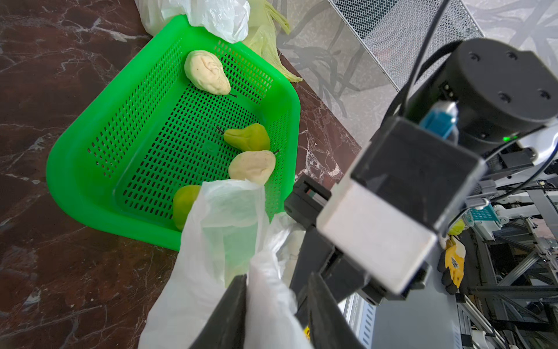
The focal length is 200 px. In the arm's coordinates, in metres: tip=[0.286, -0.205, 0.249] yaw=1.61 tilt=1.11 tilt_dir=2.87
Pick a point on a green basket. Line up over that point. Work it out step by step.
Green basket: at (144, 144)
Spot straight below the gripper: (278, 284)
Error right in the picture ≈ -0.110 m
Error up in the picture ≈ 0.191 m
Picture right, in the arm's axes = (cos(yaw), sin(yaw)) = (cos(1.61), sin(1.61)) = (-0.039, 0.999)
Picture up, in the arm's axes = (-sin(yaw), cos(yaw)) = (-0.999, -0.039)
Move = error right × picture right + error up × picture up = -0.110 × (-0.039, 0.999) + 0.191 × (-0.999, -0.039) = (-0.187, -0.117) m
Goal = tip + move = (0.286, -0.205) + (-0.187, -0.117) = (0.099, -0.322) m
Distance to move = √((-0.187)² + (-0.117)²) = 0.221 m
Lined up before moving (within 0.02 m)? 0.221 ≥ 0.02, so no
